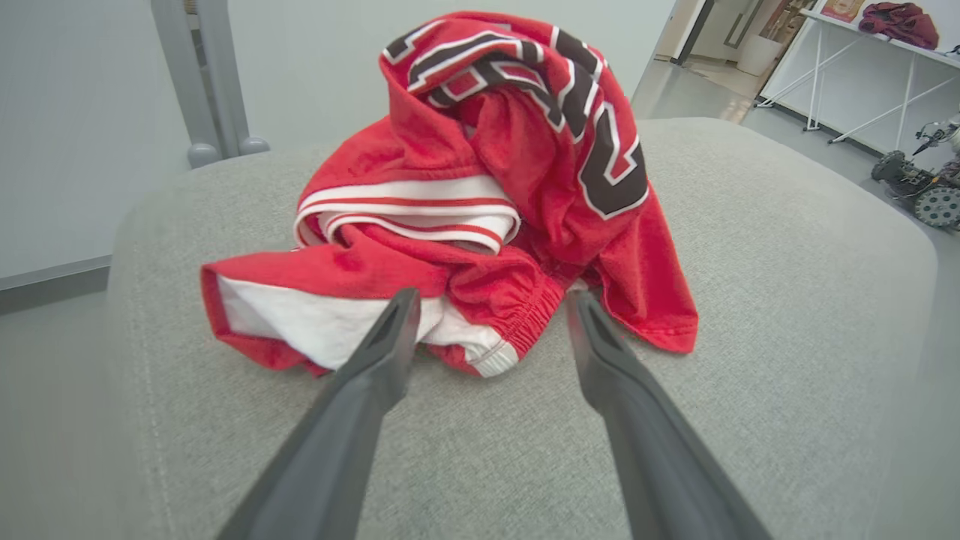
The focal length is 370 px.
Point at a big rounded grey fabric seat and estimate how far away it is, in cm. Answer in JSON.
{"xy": [750, 300], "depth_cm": 30.0}
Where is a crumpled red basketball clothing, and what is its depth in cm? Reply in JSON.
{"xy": [487, 188], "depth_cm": 17.9}
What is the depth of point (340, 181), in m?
0.183
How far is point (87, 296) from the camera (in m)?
0.556
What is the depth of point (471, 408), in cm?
18.5
